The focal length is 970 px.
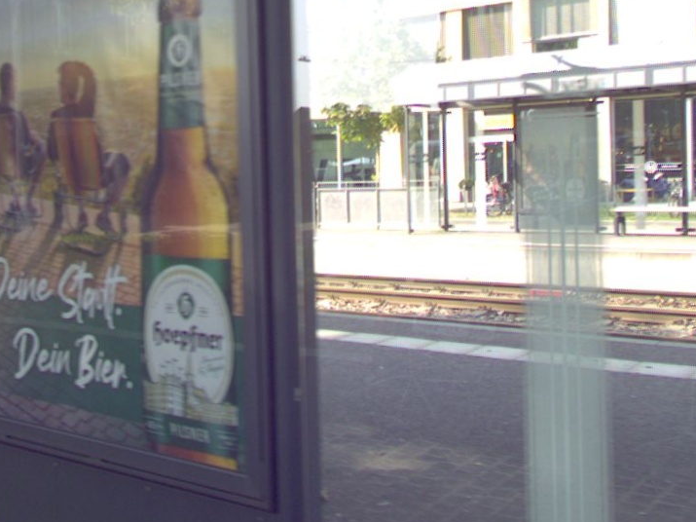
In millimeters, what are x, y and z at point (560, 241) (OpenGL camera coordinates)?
(418, 44, -2072)

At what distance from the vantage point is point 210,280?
15.0 m

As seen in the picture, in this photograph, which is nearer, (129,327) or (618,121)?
(618,121)

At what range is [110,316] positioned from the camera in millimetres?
7505

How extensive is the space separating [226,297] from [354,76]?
419 inches

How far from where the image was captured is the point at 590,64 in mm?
2025

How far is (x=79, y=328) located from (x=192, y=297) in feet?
18.9

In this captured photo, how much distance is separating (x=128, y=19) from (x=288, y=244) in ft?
2.78

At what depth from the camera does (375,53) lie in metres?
2.15

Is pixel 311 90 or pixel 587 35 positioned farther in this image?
pixel 311 90

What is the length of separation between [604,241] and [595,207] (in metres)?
0.07

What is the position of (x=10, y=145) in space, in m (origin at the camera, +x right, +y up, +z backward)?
(-1.06, 0.35, -2.92)

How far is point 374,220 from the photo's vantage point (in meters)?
2.22

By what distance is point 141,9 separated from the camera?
104 inches

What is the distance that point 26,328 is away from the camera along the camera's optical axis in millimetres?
7032

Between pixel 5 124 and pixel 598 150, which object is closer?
pixel 598 150

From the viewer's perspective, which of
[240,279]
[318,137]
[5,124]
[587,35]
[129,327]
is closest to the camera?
[587,35]

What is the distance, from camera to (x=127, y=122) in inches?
106

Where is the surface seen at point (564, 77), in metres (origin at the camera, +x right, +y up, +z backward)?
(0.42, 0.36, -1.99)

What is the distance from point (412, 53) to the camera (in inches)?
87.8

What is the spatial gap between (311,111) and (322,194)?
0.19m

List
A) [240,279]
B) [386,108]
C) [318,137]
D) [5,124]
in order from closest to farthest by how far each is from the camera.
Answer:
[386,108] → [318,137] → [5,124] → [240,279]

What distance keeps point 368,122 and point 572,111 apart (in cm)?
44
